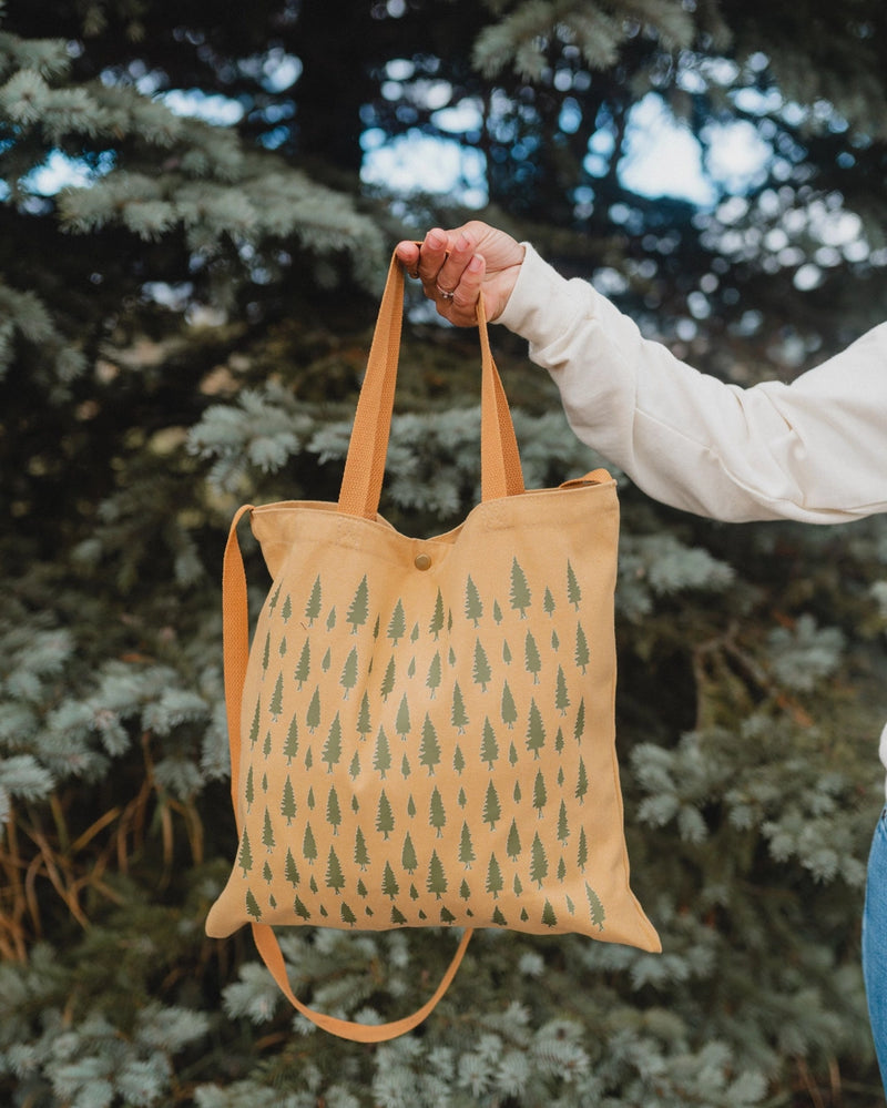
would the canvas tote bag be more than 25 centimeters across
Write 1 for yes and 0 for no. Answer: 1
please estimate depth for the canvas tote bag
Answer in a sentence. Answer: It's about 98 centimeters away.
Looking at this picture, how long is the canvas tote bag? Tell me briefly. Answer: 67 centimeters end to end.
